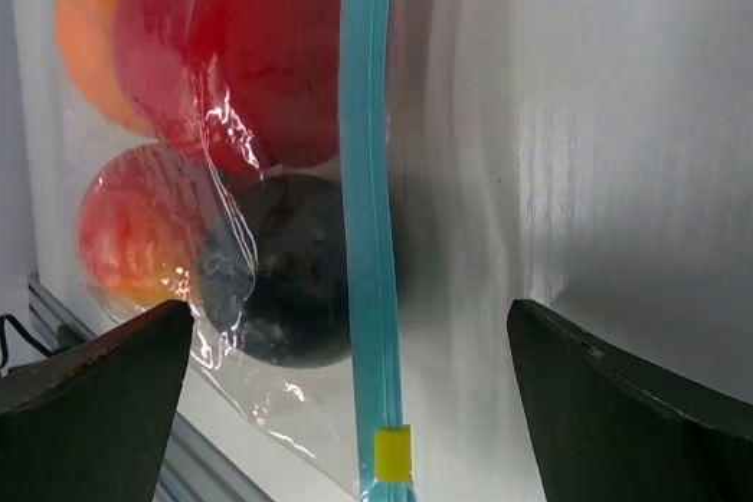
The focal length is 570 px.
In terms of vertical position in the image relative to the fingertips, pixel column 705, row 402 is further down.
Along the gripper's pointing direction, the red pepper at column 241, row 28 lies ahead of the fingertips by 6.2 cm.
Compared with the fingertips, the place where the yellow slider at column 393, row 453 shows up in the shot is lower.
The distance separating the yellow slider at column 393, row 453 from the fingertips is 4.3 cm.
